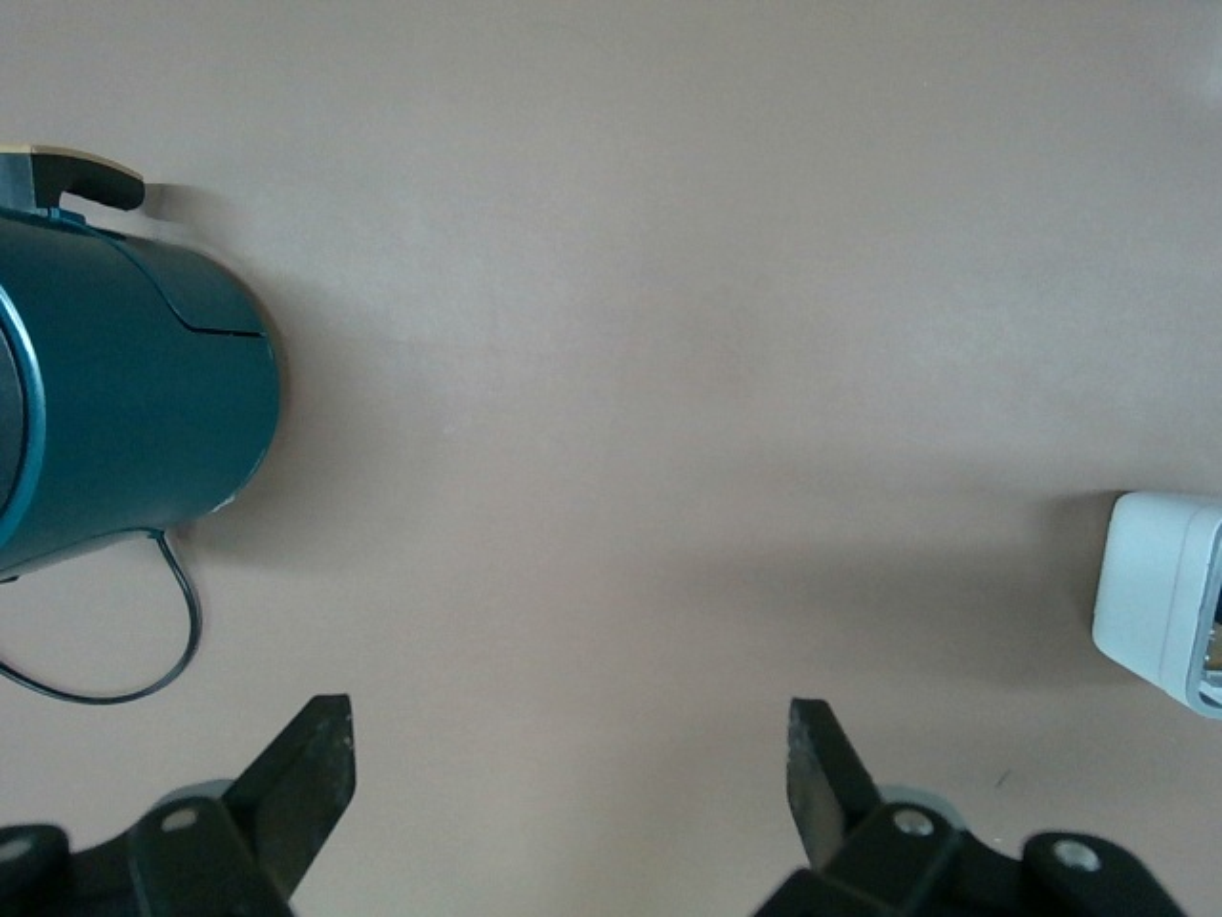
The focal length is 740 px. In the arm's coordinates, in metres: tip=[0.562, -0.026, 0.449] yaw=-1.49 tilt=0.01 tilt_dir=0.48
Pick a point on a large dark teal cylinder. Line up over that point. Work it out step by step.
Large dark teal cylinder: pixel (138, 367)
Going straight down, the gripper lands at: (608, 499)
Error right in the image ≈ -0.272 m
Error up in the image ≈ 0.104 m
Image right, in the arm's axes = (cos(yaw), sin(yaw)) = (cos(-1.49), sin(-1.49)) = (0.081, -0.997)
Image up, in the arm's axes = (-sin(yaw), cos(yaw)) = (0.997, 0.081)
Move = error right * image right + error up * image up = -0.272 * (0.081, -0.997) + 0.104 * (0.997, 0.081) = (0.082, 0.280) m
New position = tip + move = (0.562, -0.026) + (0.082, 0.280) = (0.644, 0.254) m
Length of the move = sqrt(0.082^2 + 0.280^2) = 0.292 m
Lined up before the move (within 0.02 m)? 0.292 >= 0.02, so no
